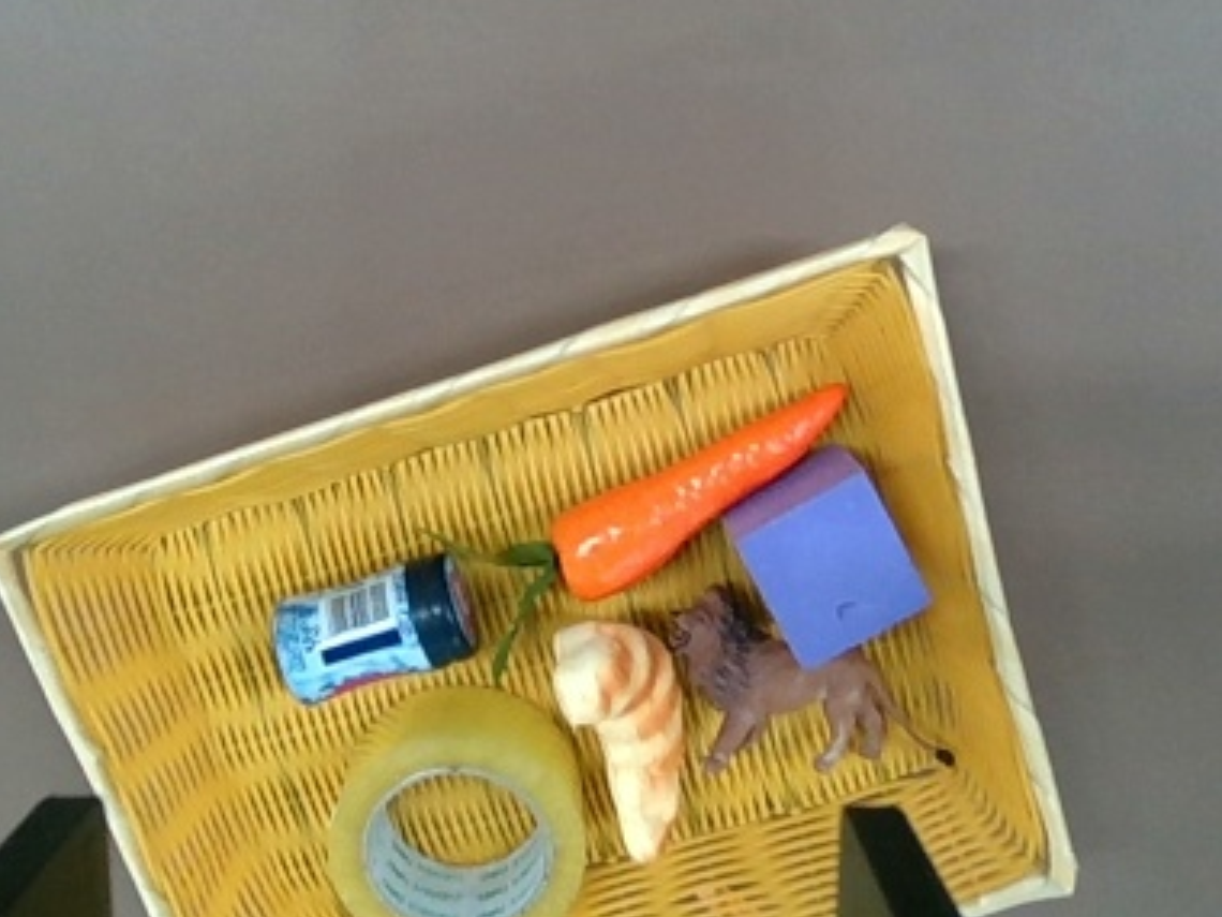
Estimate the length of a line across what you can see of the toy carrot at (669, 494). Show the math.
True size ≈ 15.9 cm
Edge pixels: (529, 584), (841, 385)
Size in pixels = sqrt((841 - 529)^2 + (584 - 385)^2) = 370 px
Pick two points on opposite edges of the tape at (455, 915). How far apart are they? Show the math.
True size ≈ 10.8 cm
Edge pixels: (332, 826), (583, 826)
Size in pixels = 583 - 332 = 251 px
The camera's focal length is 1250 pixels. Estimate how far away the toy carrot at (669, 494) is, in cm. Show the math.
Depth = focal length * true size / size in pixels = 1250 * 15.9 / 370 = 53.7 cm
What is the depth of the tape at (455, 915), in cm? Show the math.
Depth = focal length * true size / size in pixels = 1250 * 10.8 / 251 = 53.8 cm
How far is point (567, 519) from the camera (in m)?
0.527
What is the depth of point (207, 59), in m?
0.518
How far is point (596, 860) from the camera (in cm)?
59.0
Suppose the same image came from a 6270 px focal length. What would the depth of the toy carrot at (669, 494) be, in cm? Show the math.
Depth = focal length * true size / size in pixels = 6270 * 15.9 / 370 = 269.4 cm
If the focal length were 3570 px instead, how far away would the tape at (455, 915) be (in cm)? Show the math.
Depth = focal length * true size / size in pixels = 3570 * 10.8 / 251 = 153.6 cm
